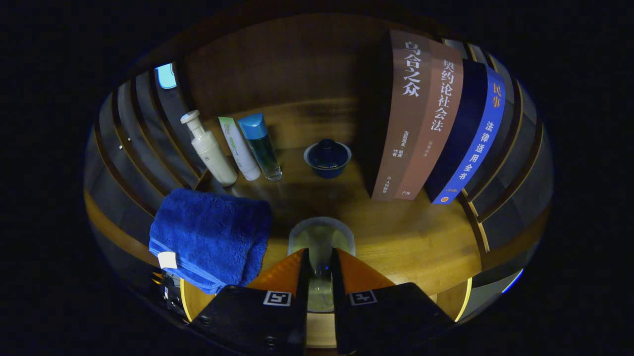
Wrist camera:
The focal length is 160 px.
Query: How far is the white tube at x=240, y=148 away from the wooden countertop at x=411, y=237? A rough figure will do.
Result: 30 centimeters.
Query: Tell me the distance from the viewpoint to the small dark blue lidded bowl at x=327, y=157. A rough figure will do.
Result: 24 centimeters.
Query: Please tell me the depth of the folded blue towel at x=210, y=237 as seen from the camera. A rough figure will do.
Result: 15 centimeters.
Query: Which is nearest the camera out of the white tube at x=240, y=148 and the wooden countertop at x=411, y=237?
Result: The wooden countertop.
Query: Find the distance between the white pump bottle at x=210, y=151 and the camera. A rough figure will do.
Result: 22 centimeters.
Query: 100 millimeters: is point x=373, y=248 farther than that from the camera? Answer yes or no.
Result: Yes.
